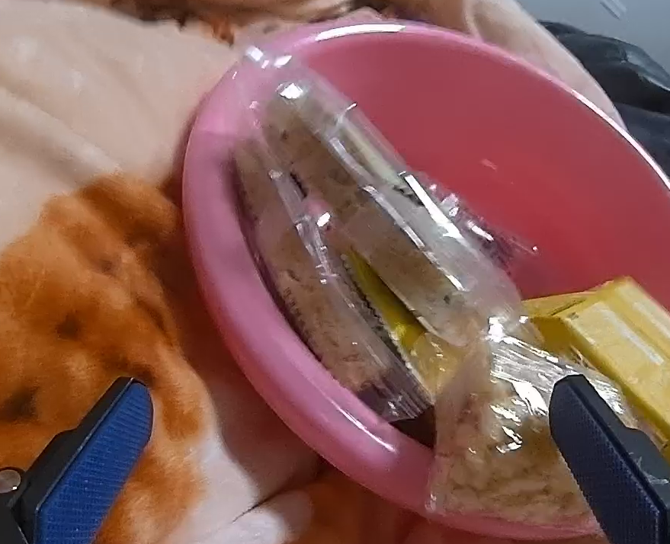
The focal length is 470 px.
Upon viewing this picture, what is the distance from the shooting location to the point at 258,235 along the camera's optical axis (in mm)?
165

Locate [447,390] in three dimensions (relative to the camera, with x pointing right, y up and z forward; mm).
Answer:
(33, -35, 131)

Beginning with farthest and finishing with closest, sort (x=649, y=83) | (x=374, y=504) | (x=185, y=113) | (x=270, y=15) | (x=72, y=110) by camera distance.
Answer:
(x=649, y=83)
(x=270, y=15)
(x=185, y=113)
(x=374, y=504)
(x=72, y=110)

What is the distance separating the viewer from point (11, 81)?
115 millimetres

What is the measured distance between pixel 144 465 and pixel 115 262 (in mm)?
65

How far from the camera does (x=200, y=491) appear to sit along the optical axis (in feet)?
0.39

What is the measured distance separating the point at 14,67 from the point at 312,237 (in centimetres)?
11.9

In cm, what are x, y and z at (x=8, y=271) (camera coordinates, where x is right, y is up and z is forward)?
(-7.9, -0.1, 9.3)

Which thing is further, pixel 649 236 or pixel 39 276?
pixel 649 236

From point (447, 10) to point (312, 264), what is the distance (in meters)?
0.45

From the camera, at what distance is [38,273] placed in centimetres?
10.2

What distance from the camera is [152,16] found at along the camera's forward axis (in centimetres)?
28.7

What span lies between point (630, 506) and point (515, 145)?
32.1 centimetres

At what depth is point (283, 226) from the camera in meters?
0.15

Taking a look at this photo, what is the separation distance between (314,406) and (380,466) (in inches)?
1.06

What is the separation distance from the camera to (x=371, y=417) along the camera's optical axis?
13.6 cm

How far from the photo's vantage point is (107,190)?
140 mm

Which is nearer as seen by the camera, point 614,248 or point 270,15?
point 614,248

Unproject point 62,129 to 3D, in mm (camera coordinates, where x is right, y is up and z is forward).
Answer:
(-88, 44, 127)

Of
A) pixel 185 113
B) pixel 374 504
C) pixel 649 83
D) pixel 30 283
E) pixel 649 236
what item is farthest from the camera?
pixel 649 83

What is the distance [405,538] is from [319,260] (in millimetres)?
119

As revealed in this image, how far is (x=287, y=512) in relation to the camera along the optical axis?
142 millimetres

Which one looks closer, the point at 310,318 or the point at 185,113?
the point at 310,318
